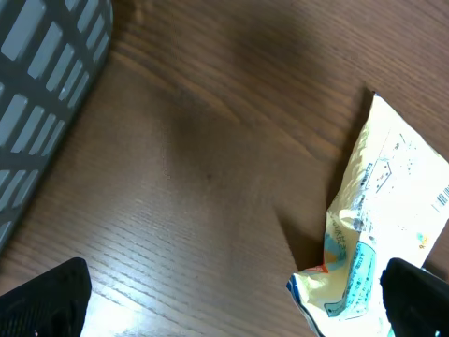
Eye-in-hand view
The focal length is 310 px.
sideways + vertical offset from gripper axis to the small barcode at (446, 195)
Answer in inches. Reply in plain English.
In gripper coordinates, pointing the fingers straight at the small barcode at (446, 195) calls for a shift of 7.4 in to the right and 2.5 in down.
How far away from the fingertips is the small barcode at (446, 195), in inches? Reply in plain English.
The straight-line distance between the gripper tips and the small barcode at (446, 195) is 9.9 in.
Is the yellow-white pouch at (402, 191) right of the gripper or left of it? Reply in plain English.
Relative to the end effector, the yellow-white pouch at (402, 191) falls on the right.
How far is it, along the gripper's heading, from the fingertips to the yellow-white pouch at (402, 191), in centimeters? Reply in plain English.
For the fingertips to be even with the yellow-white pouch at (402, 191), the arm must advance 14.4 cm.
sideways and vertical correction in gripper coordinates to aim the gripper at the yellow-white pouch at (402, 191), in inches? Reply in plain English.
The alignment correction needed for the yellow-white pouch at (402, 191) in the gripper's frame is 5.5 in to the right and 2.1 in down.
